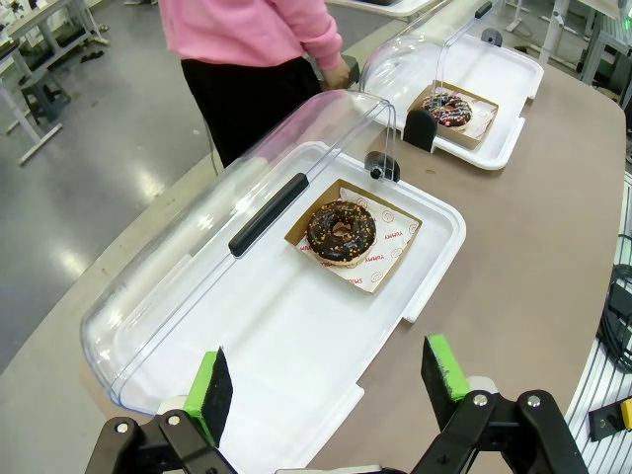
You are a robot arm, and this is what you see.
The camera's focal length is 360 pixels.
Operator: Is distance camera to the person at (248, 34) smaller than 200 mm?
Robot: no
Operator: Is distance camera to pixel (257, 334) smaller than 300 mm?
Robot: no
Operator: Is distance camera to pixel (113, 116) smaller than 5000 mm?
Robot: yes
